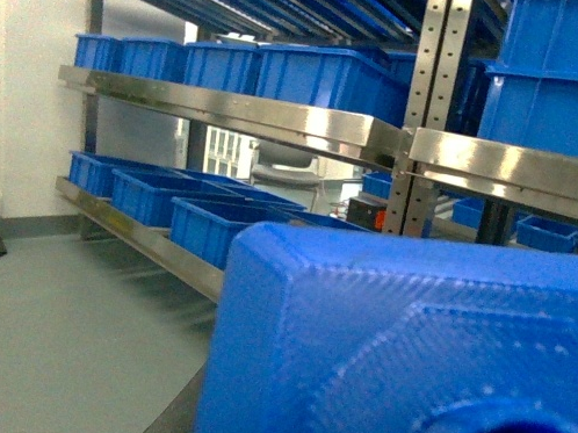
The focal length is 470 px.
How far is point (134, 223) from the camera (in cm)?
190.3
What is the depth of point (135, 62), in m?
1.859
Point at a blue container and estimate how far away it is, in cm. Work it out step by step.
Position in the image: (340, 79)
Endpoints: (328, 107), (340, 50)
Size in pixels = √((340 − 328)² + (107 − 50)²) = 58 px
True size ≈ 14.2 cm
Depth = focal length × true size / size in pixels = 470 × 14.2 / 58 = 115.1 cm
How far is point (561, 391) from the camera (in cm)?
6.3
